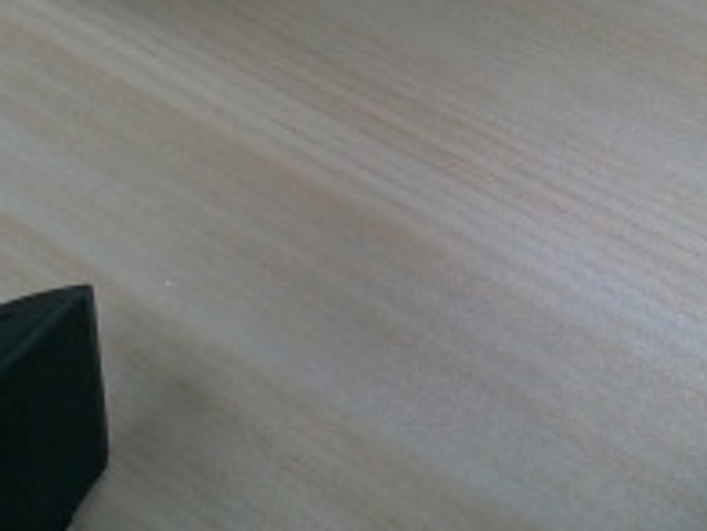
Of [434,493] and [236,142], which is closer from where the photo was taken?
[434,493]

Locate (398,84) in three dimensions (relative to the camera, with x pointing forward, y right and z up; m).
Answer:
(0.124, 0.007, 0.029)

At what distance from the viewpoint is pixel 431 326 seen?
10.5 centimetres

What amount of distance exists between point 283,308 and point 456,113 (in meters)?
0.041

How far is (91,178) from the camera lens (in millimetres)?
119

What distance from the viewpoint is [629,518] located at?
93 mm

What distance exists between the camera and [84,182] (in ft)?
0.388

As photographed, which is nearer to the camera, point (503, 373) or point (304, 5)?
point (503, 373)

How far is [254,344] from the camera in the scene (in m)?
0.105

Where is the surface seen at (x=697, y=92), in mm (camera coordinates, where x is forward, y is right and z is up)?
(120, 55, 27)

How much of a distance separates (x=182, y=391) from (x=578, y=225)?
5.9 cm

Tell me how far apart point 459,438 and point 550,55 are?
0.064 meters

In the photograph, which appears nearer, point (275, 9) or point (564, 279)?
point (564, 279)

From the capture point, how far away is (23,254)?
0.372 feet

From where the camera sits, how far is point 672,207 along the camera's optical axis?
112 mm

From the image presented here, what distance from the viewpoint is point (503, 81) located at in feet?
0.404

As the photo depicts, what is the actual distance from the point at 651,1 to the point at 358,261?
0.069m

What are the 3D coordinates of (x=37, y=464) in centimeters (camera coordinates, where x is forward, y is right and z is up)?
(7.2, -2.8, -1.8)

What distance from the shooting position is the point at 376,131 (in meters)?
0.120

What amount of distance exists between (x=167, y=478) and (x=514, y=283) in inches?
2.03
